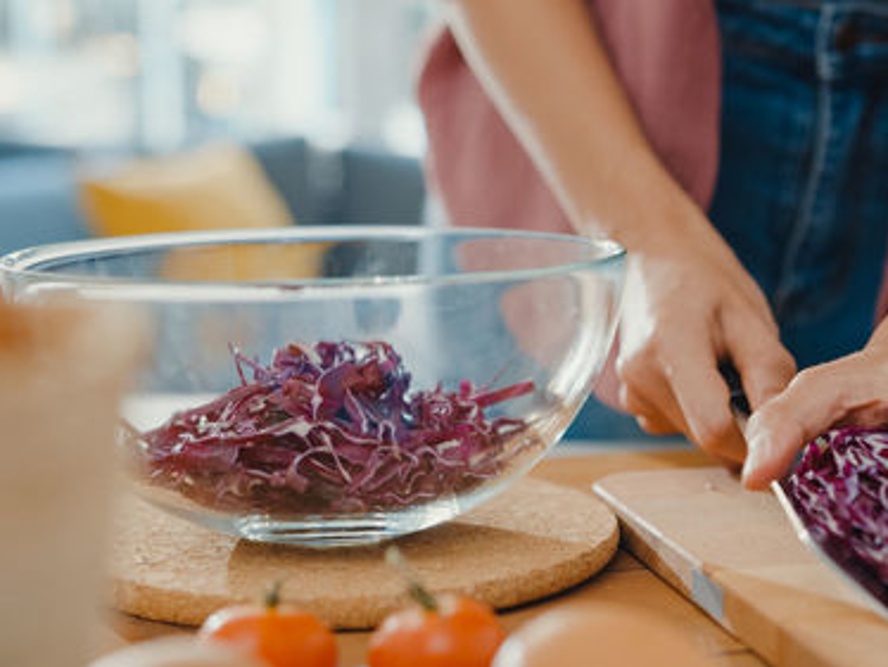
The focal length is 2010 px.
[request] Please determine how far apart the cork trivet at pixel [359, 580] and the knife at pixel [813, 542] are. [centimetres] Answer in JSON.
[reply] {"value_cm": 18.3}
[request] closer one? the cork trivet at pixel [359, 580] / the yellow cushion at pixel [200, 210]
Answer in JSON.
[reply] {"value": "cork trivet"}
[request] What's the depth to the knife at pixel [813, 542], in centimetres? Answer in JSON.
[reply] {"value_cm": 79.1}
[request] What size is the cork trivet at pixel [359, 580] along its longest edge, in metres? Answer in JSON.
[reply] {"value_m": 0.209}
